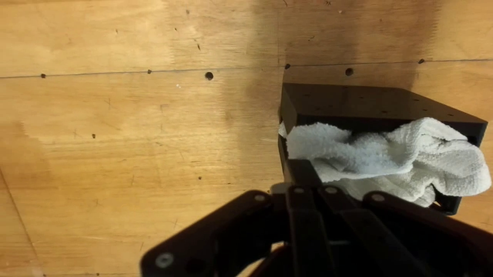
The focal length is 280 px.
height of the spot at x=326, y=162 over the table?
approx. 166 mm
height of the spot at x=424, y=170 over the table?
approx. 151 mm
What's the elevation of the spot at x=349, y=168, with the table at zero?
approx. 168 mm
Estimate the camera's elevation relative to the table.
approx. 331 mm
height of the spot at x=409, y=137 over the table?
approx. 150 mm
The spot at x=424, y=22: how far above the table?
approx. 0 mm
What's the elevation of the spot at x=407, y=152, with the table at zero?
approx. 157 mm
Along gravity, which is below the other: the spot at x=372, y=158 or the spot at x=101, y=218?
the spot at x=101, y=218
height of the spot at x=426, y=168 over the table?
approx. 150 mm
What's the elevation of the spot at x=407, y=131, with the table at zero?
approx. 146 mm
